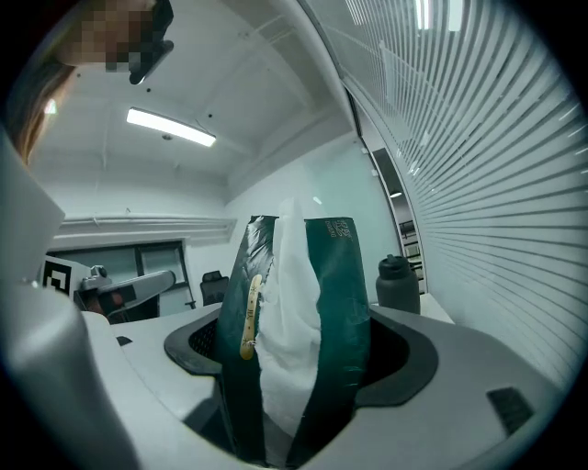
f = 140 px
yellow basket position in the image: Not in this picture
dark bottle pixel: (397, 285)
